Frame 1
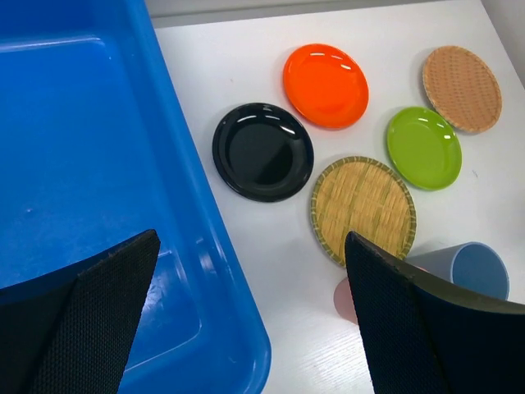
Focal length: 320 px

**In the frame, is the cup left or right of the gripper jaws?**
right

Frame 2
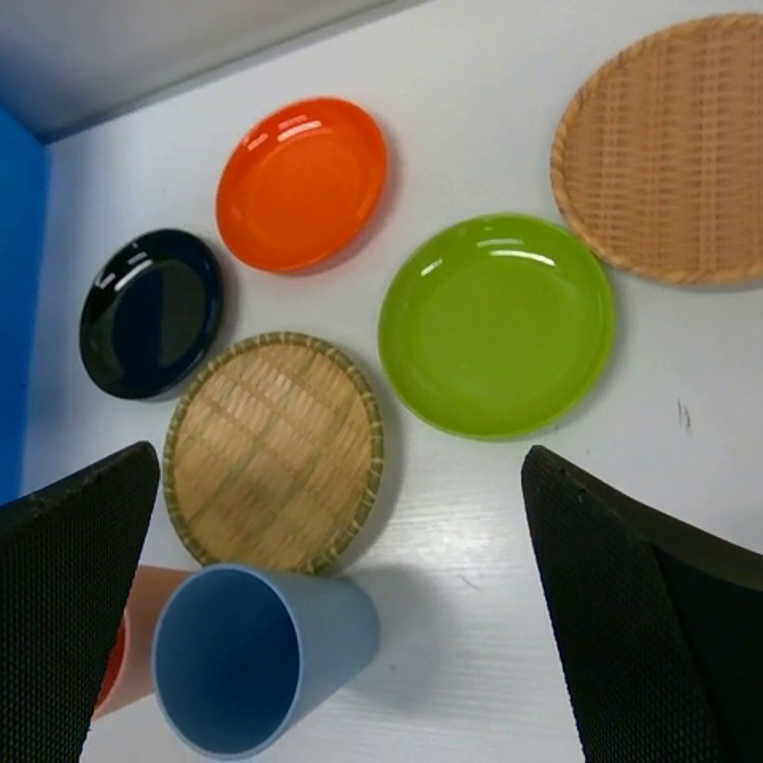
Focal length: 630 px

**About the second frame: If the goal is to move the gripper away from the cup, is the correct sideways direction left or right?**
right

